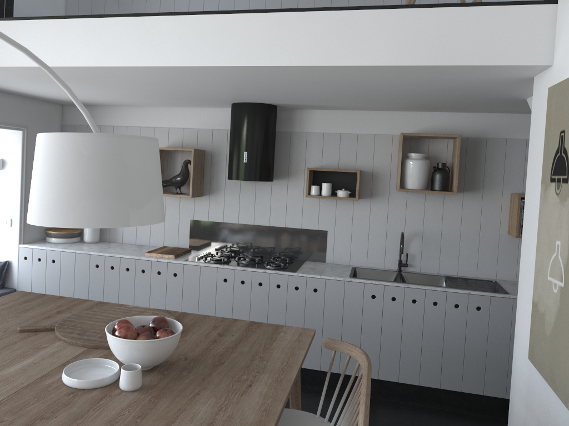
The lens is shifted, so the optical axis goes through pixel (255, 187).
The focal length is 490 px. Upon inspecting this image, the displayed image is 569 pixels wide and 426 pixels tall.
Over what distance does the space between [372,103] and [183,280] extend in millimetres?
2172

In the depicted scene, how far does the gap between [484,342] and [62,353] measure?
9.82 feet

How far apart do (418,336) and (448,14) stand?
8.00 feet

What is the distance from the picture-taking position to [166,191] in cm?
488

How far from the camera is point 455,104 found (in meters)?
3.71

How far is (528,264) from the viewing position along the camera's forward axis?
2501 mm

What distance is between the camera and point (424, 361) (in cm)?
377

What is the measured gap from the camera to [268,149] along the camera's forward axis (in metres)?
4.28

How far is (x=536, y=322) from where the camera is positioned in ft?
7.01

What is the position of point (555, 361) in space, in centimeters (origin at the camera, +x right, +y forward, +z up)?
(115, 188, -67)

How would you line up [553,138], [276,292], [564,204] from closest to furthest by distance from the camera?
1. [564,204]
2. [553,138]
3. [276,292]

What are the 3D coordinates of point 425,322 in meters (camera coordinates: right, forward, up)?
(1.30, 3.76, -1.04)

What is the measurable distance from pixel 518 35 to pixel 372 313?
2314 mm

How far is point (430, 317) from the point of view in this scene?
3.75 meters

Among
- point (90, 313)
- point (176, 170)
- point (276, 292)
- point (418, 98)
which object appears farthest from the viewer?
point (176, 170)

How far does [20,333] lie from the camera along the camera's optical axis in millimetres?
2349

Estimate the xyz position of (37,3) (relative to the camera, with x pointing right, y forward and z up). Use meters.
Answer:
(-1.38, 3.09, 1.16)

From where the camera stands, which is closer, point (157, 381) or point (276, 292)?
point (157, 381)

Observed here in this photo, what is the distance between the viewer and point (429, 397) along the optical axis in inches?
148

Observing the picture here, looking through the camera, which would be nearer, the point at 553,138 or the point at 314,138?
the point at 553,138

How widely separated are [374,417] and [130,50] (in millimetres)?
2968

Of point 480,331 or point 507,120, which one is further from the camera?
point 507,120

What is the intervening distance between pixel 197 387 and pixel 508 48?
82.0 inches
